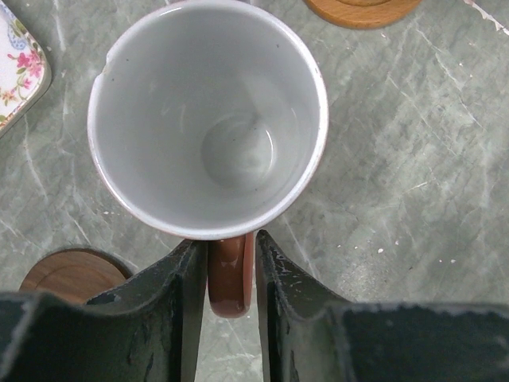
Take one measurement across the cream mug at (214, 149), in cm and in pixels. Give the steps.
Actual span ≈ 7.6 cm
Endpoints: (92, 90), (301, 192)
Span in the image = √((301 - 92)² + (192 - 90)²) = 233 px
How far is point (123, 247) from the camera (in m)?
0.23
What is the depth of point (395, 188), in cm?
21.5
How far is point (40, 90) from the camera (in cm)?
22.8
